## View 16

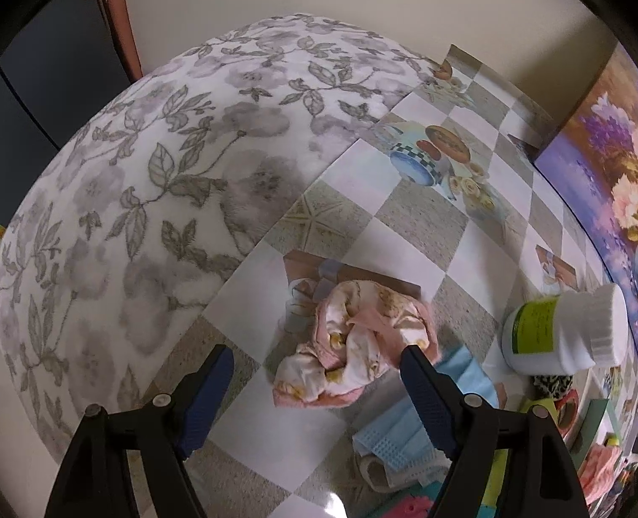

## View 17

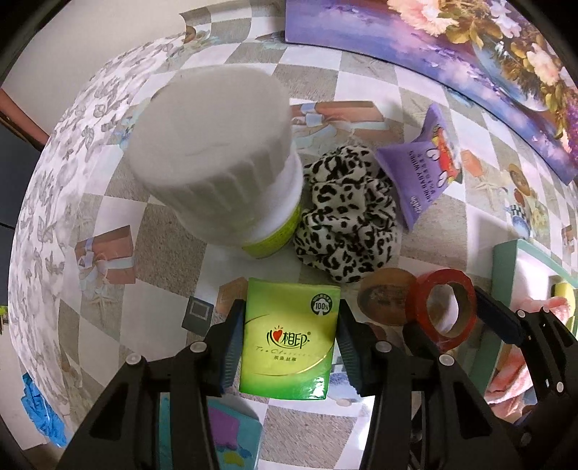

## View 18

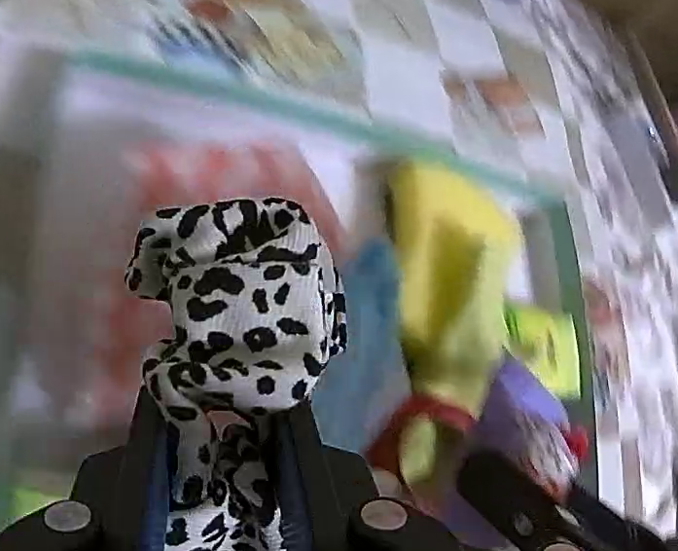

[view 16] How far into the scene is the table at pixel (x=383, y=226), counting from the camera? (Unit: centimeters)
The depth is 17.7 centimeters.
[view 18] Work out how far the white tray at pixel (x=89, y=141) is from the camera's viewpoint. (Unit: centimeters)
Close to 22.8 centimeters.
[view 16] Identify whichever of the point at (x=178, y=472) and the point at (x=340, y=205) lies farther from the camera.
The point at (x=340, y=205) is further.
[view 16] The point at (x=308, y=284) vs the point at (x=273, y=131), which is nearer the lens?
Closer: the point at (x=308, y=284)
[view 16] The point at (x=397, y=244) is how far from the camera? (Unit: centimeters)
Estimated at 17.4 centimeters.
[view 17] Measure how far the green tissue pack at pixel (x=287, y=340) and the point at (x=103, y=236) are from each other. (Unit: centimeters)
They're about 18.5 centimeters apart.
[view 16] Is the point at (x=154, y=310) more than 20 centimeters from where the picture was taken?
no
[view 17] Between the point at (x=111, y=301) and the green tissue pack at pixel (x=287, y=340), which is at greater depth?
The point at (x=111, y=301) is further away.
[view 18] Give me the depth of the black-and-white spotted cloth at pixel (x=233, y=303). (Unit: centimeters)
10.6 centimeters, roughly.
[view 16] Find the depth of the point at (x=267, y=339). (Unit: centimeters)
It's 14.5 centimeters away.
